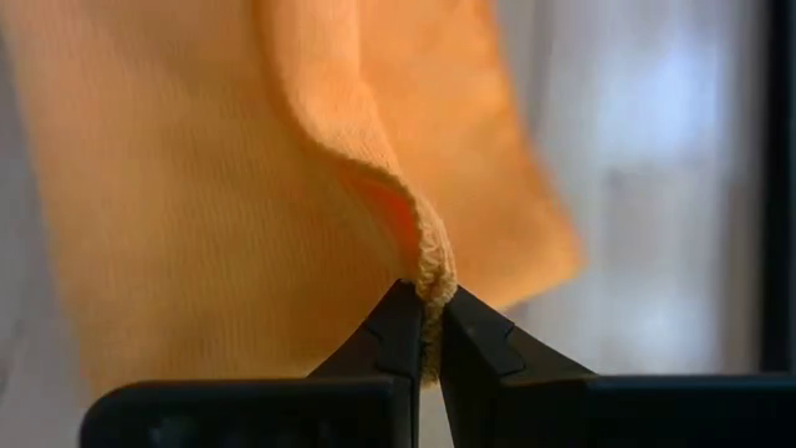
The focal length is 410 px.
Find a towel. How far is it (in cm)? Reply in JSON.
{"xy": [188, 187], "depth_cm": 12.8}
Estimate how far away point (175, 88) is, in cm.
12.9
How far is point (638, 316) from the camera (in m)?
0.18
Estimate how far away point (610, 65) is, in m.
0.19
